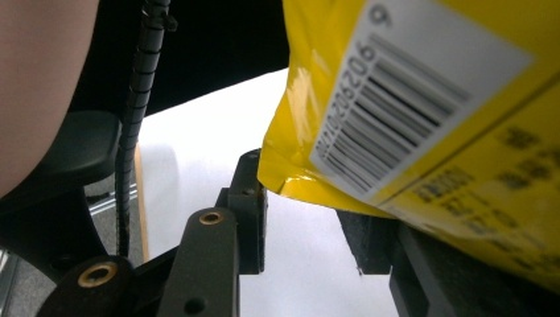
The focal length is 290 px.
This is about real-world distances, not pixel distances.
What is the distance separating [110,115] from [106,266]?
0.25m

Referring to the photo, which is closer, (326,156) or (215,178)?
(326,156)

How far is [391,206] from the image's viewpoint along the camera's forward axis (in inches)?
2.37

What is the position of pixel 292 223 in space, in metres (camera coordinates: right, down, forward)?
(0.010, 0.052, 0.228)

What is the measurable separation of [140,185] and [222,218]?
246 mm

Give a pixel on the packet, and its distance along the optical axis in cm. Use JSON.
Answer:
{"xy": [423, 112], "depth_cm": 4.1}

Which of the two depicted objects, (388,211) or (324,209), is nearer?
(388,211)

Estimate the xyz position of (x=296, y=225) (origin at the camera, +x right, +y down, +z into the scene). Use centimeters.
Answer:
(1.3, 5.3, 22.7)

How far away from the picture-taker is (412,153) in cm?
4.7

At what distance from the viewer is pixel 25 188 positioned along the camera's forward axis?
20.9 cm

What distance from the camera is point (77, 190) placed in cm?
26.9

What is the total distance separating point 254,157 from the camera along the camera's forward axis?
104 millimetres

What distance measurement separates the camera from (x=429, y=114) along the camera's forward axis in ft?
0.13

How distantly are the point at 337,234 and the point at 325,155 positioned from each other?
16.6cm

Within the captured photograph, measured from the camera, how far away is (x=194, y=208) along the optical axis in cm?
25.5

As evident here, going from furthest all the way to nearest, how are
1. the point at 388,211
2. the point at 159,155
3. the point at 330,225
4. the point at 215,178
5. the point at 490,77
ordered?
the point at 159,155
the point at 215,178
the point at 330,225
the point at 388,211
the point at 490,77

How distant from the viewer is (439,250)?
0.199ft

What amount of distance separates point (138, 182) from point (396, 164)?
0.948 feet
